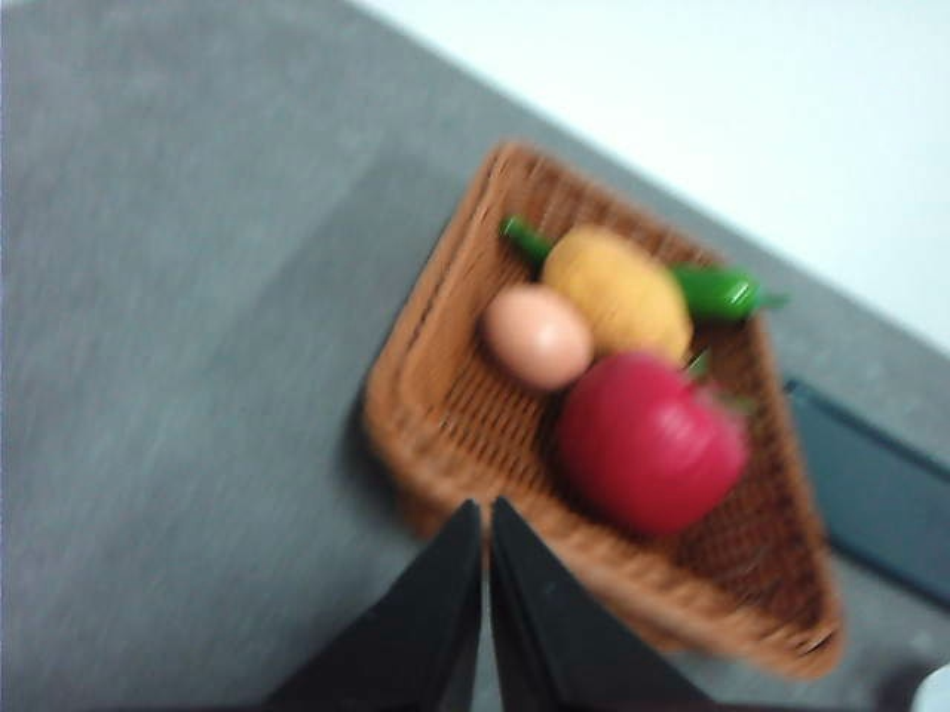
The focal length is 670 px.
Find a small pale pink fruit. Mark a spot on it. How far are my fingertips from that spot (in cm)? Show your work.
Where the fingertips would meet: pixel (491, 518), depth ≈ 12.3 cm
Small pale pink fruit: pixel (538, 337), depth ≈ 31.9 cm
Ahead = object depth − fingertip depth = 31.9 − 12.3 = 19.6 cm
Right of the fingertips ≈ 2.4 cm
Down from the fingertips ≈ -3.9 cm
Distance = √(ahead² + right² + down²) = √(19.6² + 2.4² + (-3.9)²) = 20.1 cm
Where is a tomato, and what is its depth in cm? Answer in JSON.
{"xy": [650, 441], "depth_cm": 25.8}
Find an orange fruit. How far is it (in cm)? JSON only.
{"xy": [619, 292], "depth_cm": 35.0}
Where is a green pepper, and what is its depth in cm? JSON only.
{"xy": [722, 289], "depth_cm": 40.2}
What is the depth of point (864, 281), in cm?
77.4
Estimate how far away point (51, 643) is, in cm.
18.2
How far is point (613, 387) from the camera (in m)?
0.275
